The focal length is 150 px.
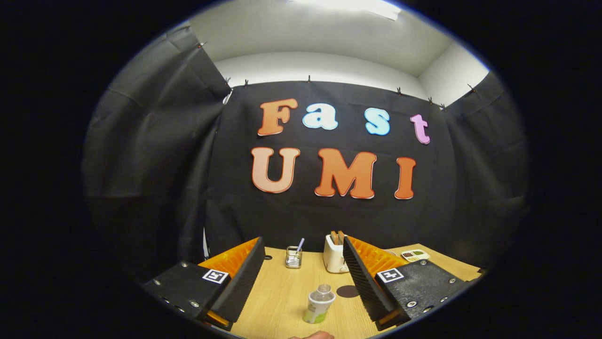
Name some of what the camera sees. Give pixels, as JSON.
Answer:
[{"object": "dark round flat coaster", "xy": [347, 292]}]

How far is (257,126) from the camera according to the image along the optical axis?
91.7 centimetres

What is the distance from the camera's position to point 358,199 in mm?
800

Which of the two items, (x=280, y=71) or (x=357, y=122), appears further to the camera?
(x=280, y=71)

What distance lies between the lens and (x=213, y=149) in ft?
2.867

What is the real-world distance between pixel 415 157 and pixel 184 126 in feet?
4.642

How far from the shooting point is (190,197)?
2.295ft

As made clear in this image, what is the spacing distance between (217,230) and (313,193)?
0.640 meters

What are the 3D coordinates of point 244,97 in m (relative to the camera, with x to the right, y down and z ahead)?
(-0.466, -0.686, 0.976)

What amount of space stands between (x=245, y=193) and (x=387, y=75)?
5.975ft

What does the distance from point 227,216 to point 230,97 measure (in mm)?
1022

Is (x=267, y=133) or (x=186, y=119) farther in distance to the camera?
(x=267, y=133)

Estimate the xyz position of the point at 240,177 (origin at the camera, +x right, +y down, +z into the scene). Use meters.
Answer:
(-0.388, 0.011, 0.865)

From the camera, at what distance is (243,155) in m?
0.886

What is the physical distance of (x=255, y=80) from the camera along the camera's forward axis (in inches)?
43.79

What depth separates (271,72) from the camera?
114.4 cm

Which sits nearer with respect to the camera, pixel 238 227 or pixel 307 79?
pixel 238 227

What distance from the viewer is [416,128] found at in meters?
0.870
